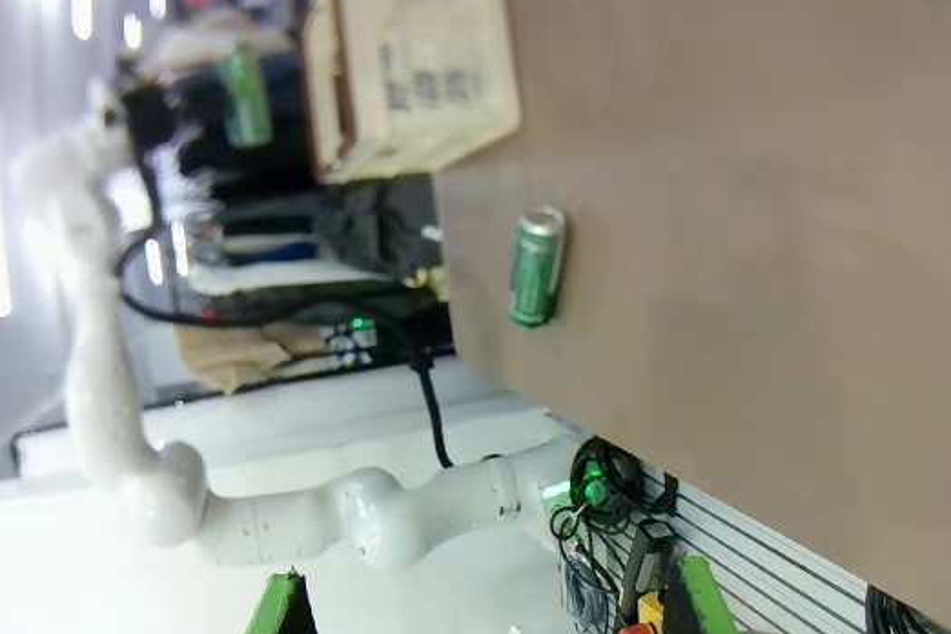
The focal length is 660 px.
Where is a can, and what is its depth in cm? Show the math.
Location: (543, 228)
Edge pixels: (529, 327), (545, 206)
Span in pixels = √((545 - 529)² + (327 - 206)²) = 122 px
Physical span ≈ 13.5 cm
Depth = focal length · physical span / span in pixels = 660 · 13.5 / 122 = 73.0 cm
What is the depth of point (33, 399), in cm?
233.2
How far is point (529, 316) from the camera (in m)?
0.725
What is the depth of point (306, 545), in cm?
93.1
